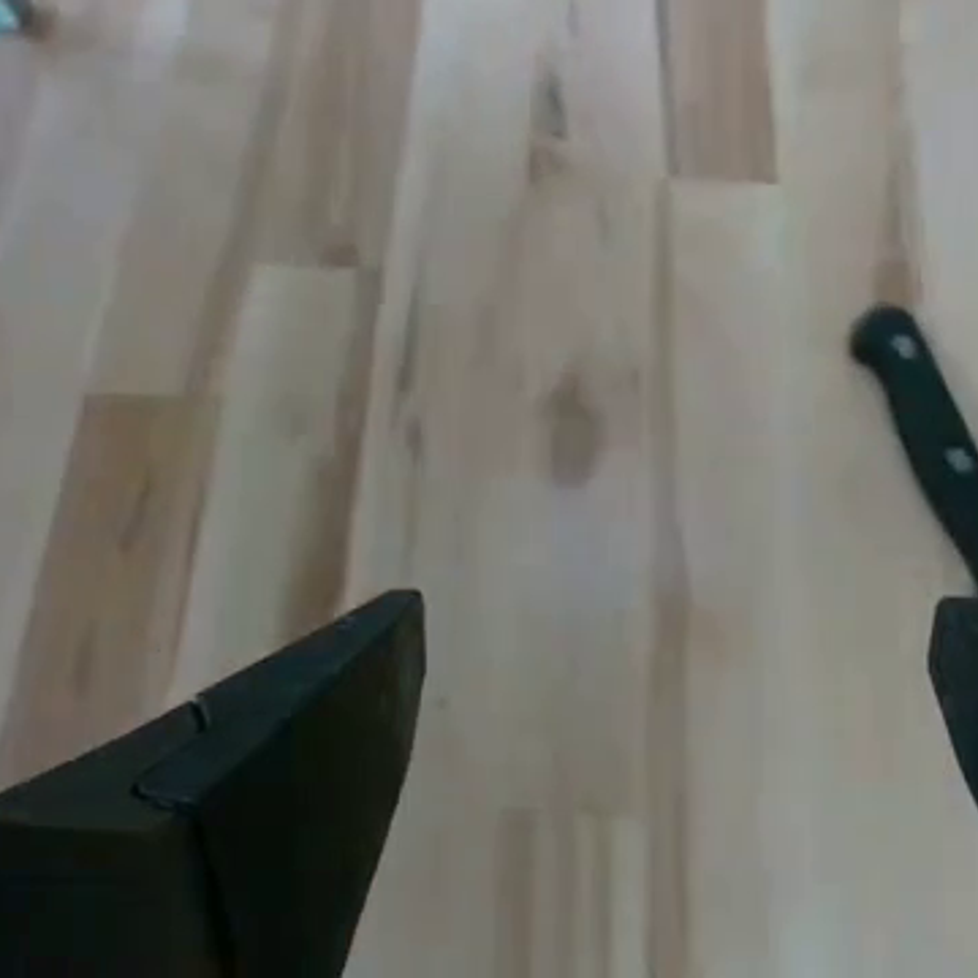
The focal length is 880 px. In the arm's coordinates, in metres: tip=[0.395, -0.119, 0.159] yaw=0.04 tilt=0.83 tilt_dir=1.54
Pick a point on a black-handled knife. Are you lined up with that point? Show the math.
Black-handled knife: at (952, 465)
Going straight down, the gripper lands at: (603, 811)
Error right in the picture ≈ 0.102 m
Error up in the picture ≈ 0.095 m
Picture right, in the arm's axes = (cos(yaw), sin(yaw)) = (cos(0.04), sin(0.04)) = (0.999, 0.040)
Picture up, in the arm's axes = (-sin(yaw), cos(yaw)) = (-0.040, 0.999)
Move = error right · picture right + error up · picture up = 0.102 · (0.999, 0.040) + 0.095 · (-0.040, 0.999) = (0.098, 0.099) m
Goal = tip + move = (0.395, -0.119) + (0.098, 0.099) = (0.493, -0.020) m
Distance to move = √(0.098² + 0.099²) = 0.139 m
Lined up (within 0.02 m)? 0.139 ≥ 0.02, so no
